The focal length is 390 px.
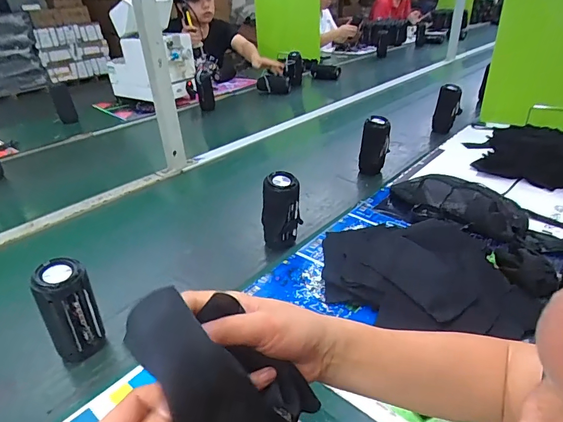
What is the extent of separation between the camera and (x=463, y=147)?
3.450 feet

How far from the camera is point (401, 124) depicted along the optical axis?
1.229 meters

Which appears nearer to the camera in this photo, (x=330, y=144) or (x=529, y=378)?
(x=529, y=378)

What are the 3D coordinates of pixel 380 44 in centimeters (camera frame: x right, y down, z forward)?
(51.9, -87.5, 205.9)

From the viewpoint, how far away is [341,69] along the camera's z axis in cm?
184.1

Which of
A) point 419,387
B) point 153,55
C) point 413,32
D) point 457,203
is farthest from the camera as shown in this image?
point 413,32

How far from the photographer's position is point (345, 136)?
1.269 metres

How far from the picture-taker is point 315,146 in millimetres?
1213

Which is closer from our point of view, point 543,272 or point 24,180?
point 543,272

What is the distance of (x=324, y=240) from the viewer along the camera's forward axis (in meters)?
0.721

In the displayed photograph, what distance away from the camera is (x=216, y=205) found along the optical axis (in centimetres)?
104.7

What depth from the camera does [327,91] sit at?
1813 mm

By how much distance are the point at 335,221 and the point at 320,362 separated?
1.662ft

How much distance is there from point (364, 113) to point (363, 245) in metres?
0.837

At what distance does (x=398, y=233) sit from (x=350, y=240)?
90mm

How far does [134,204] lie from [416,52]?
5.639 feet

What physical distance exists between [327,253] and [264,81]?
1.078 m

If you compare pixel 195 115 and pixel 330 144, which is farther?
pixel 195 115

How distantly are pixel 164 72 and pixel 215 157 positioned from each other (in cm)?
27.1

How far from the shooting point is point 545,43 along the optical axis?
119.5 cm

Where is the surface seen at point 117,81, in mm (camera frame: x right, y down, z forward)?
(-662, -522, 1578)

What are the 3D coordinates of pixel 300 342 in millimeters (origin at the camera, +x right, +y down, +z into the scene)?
(14, 99, 295)

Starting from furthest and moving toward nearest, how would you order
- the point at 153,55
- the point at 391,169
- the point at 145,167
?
the point at 145,167, the point at 391,169, the point at 153,55
